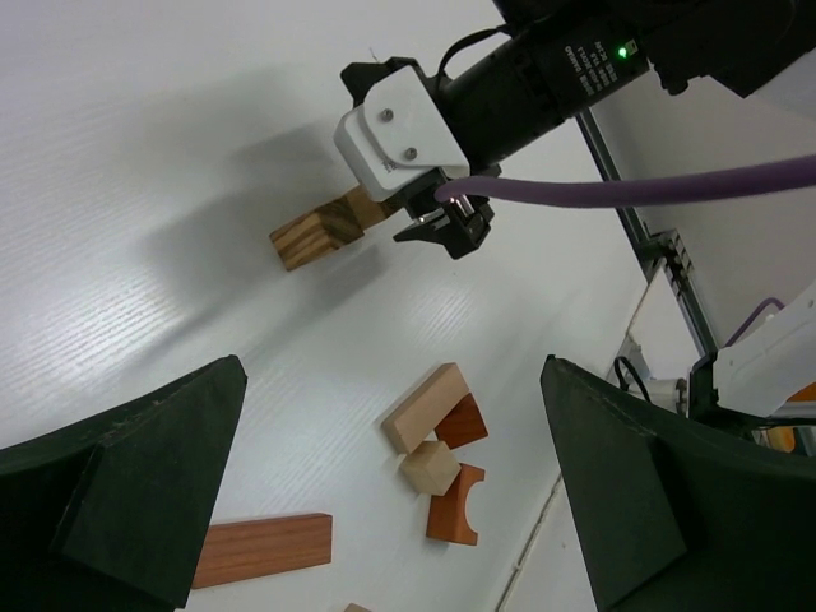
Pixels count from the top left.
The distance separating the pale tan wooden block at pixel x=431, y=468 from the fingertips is 0.25 m.
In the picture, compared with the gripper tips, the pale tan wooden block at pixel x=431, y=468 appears lower.
